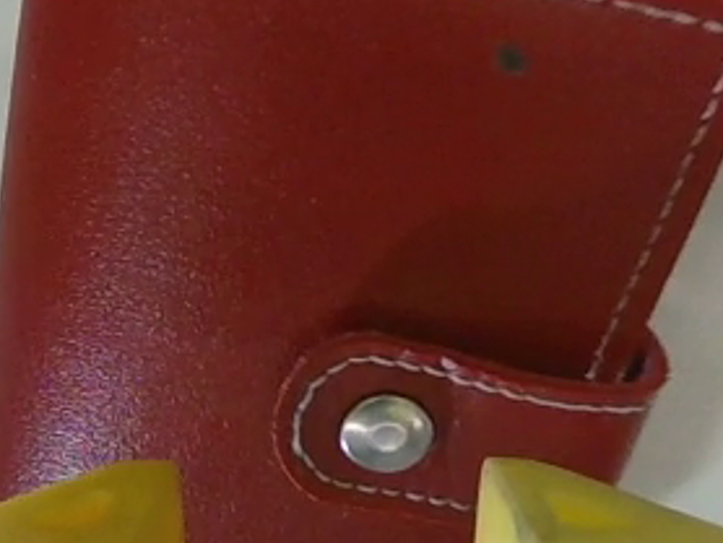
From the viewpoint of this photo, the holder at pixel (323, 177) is 10.0 cm away.
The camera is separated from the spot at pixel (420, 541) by 12.1 cm.
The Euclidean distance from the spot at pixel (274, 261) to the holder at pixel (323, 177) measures 1.1 cm.
